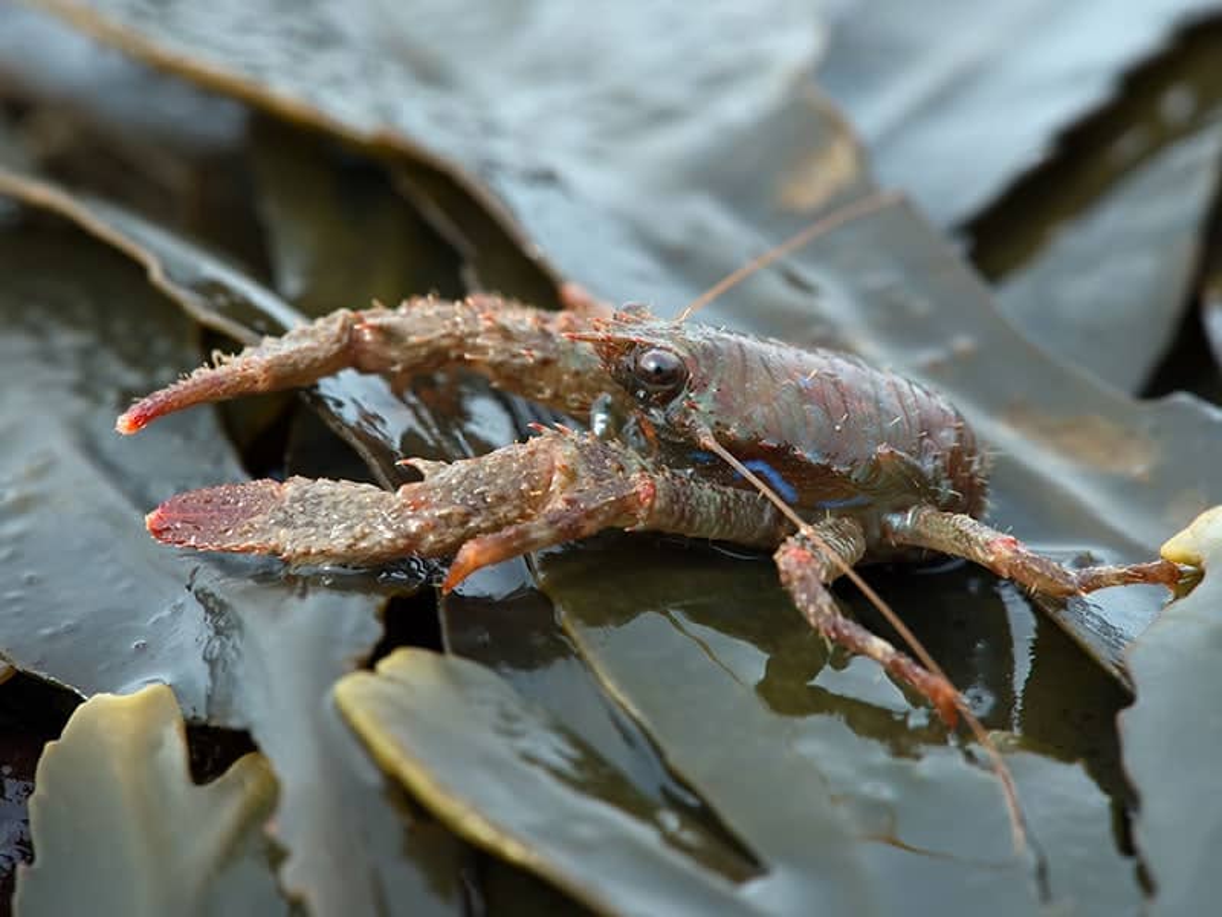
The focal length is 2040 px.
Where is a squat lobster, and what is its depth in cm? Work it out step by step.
Pixel: (643, 457)
Endpoints: (132, 411), (1178, 572)
Size in pixels = √((1178 − 132)² + (572 − 411)²) = 1058 px
True size ≈ 5.6 cm
Depth = focal length × true size / size in pixels = 2040 × 5.6 / 1058 = 10.8 cm
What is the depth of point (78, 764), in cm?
9.5
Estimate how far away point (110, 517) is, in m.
0.109
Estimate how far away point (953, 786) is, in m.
0.095
